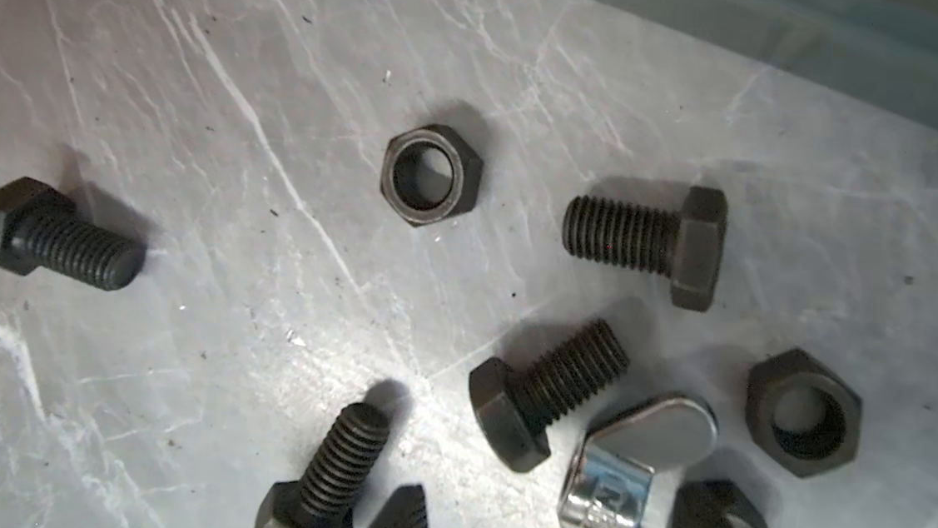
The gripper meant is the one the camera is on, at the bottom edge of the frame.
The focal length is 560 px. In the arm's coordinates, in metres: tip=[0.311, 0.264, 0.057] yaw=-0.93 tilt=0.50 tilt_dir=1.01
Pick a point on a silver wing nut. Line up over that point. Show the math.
Silver wing nut: pixel (602, 506)
Where the gripper would land: (570, 432)
Gap right in the picture ≈ 0.007 m
Gap up in the picture ≈ -0.012 m
Picture right, in the arm's axes = (cos(yaw), sin(yaw)) = (cos(-0.93), sin(-0.93)) = (0.598, -0.802)
Picture up, in the arm's axes = (-sin(yaw), cos(yaw)) = (0.802, 0.598)
Move = gap right × picture right + gap up × picture up = 0.007 × (0.598, -0.802) + (-0.012) × (0.802, 0.598) = (-0.005, -0.013) m
New position = tip + move = (0.311, 0.264) + (-0.005, -0.013) = (0.306, 0.251) m
Length of the move = √((-0.005)² + (-0.013)²) = 0.014 m
Lined up before moving (within 0.02 m)? 0.014 < 0.02, so yes
